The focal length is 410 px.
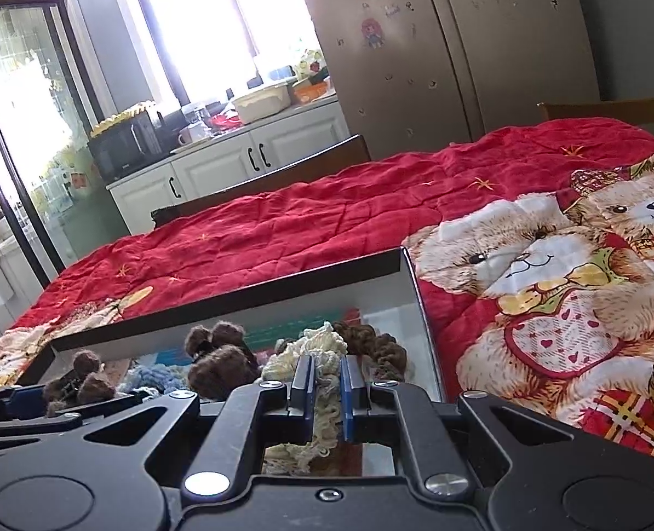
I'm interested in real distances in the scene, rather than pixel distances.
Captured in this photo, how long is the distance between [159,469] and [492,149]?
490 mm

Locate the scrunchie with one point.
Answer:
[310,346]

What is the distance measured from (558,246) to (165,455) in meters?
0.27

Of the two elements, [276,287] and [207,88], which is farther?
[207,88]

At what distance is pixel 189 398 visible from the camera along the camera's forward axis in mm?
85

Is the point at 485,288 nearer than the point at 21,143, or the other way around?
the point at 485,288

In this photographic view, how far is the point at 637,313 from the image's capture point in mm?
172

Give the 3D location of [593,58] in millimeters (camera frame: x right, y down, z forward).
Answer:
(909, -708, 1042)

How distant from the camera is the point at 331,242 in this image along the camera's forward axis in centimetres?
38.1

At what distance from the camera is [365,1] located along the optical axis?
1.10 metres

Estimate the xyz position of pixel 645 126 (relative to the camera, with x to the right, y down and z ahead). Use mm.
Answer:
(456, -200, 427)

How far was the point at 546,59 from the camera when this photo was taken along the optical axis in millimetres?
1081

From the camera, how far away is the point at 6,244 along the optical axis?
208.1 centimetres

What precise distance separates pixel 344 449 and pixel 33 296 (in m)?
2.84

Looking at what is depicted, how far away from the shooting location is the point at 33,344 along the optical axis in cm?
42.4

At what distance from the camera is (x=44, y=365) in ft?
0.96

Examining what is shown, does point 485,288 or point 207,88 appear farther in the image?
point 207,88

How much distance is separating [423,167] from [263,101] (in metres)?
1.45
